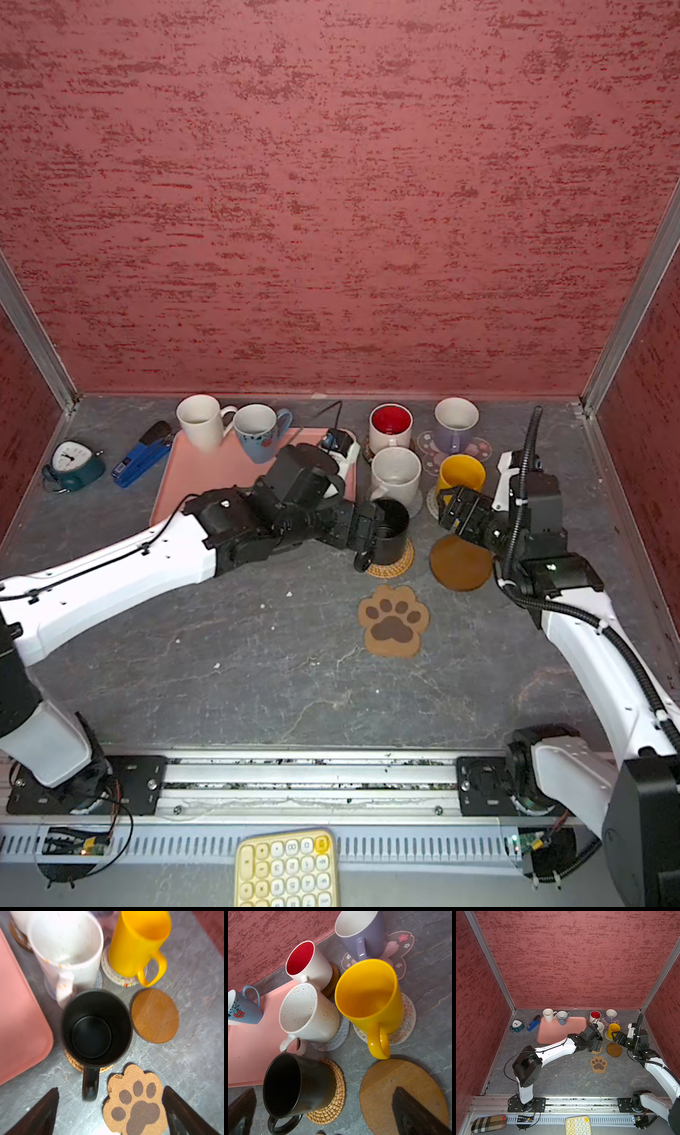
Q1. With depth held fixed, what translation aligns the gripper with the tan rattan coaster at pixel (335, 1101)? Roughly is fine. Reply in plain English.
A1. Before approaching the tan rattan coaster at pixel (335, 1101), the arm must first move 2 cm right and 15 cm down.

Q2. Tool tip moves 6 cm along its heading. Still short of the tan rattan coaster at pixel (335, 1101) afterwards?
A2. Yes.

